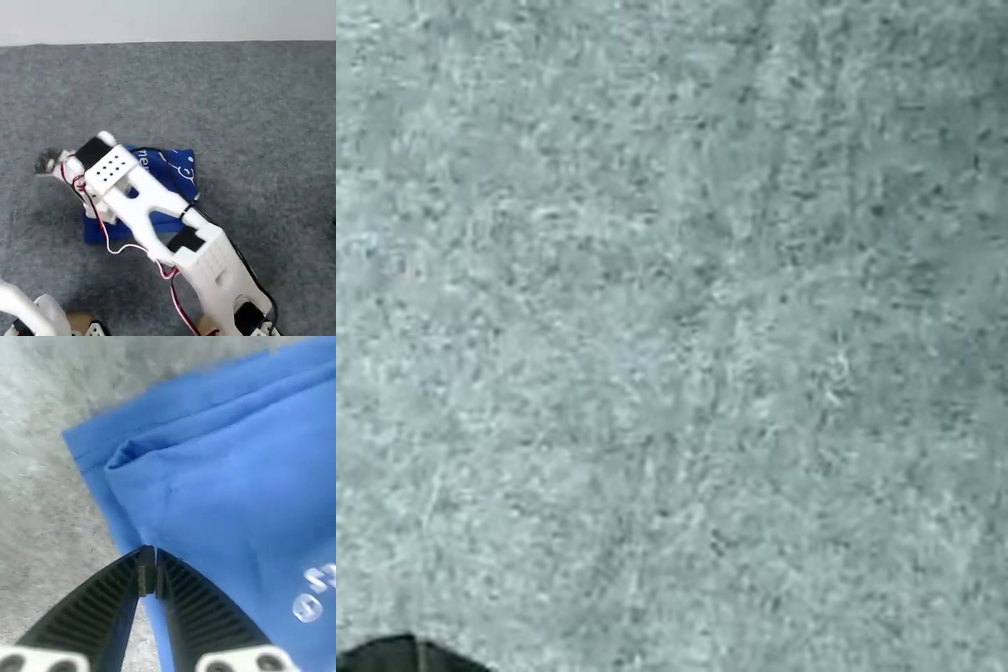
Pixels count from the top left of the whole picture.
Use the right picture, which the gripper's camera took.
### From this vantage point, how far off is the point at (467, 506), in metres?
0.242 metres.

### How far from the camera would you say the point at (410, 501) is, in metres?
0.242 metres.

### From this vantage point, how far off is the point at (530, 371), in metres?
0.239 metres.

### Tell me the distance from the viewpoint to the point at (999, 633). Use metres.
0.241 metres.

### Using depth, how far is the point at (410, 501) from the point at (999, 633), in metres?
0.096 metres.

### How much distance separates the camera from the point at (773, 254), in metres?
0.237 metres.

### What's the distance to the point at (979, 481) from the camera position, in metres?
0.239 metres.

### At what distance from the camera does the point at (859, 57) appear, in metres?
0.234 metres.

